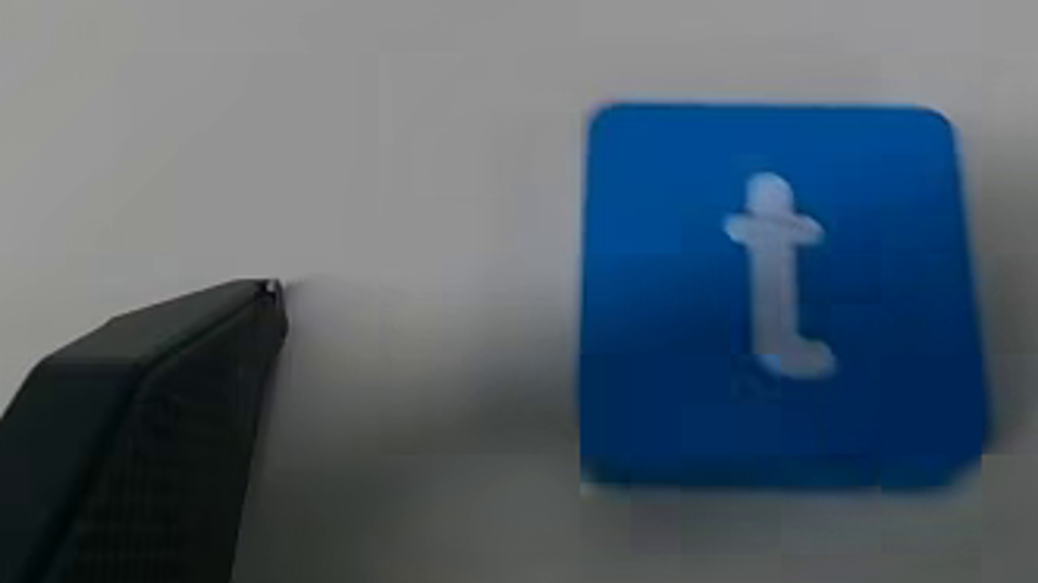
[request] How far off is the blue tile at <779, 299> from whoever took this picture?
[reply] 10.4 cm.
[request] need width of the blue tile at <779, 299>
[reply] 3.3 cm.
